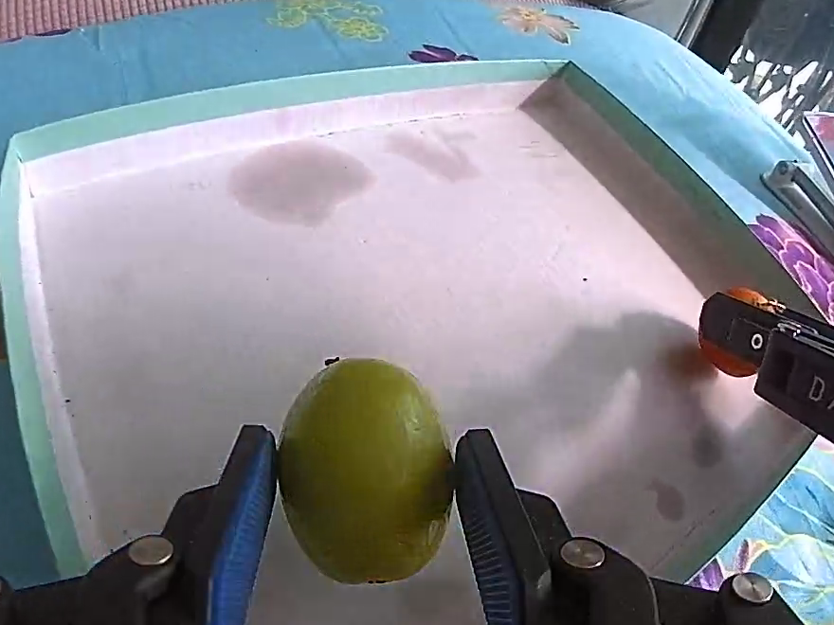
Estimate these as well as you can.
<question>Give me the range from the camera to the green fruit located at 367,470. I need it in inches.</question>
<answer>4.0</answer>
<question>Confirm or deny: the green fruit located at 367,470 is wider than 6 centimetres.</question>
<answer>no</answer>
